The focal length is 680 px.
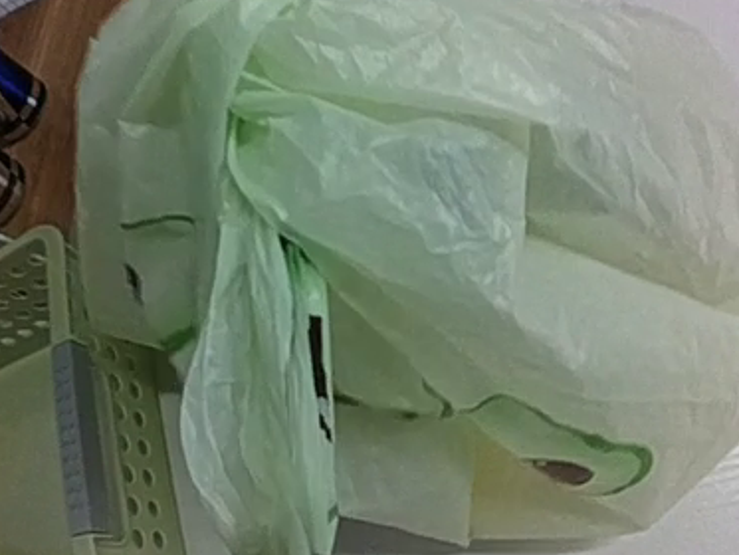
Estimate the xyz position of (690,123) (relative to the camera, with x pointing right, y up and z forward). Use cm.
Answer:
(7.3, 3.4, 13.9)

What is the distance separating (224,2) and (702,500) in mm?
234

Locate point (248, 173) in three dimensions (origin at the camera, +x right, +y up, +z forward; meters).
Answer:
(-0.020, 0.017, 0.110)

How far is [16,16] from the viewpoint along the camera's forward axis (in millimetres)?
520

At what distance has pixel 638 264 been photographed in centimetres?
14.1

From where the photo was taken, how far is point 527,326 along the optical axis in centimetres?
12.1

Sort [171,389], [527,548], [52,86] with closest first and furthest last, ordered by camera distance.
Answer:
[527,548] → [171,389] → [52,86]

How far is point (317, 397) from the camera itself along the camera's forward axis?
0.096 metres

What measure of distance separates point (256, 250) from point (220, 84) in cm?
3.2

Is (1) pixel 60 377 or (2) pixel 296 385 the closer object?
(2) pixel 296 385

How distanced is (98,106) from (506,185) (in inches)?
3.61

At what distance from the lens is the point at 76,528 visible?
0.716ft

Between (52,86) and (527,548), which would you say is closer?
(527,548)

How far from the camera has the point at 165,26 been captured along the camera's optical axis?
12.9cm

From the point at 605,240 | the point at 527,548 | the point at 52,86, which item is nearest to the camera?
the point at 605,240

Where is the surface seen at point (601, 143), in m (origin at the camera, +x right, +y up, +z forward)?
(0.046, 0.026, 0.126)

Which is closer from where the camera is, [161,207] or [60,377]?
[161,207]

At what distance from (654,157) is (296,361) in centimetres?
8.8

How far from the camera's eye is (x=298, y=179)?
110mm

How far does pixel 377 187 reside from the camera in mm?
111

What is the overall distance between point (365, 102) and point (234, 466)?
0.065 m

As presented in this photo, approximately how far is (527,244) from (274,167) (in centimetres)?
5.2

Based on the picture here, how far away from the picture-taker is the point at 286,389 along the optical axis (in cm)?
9.5
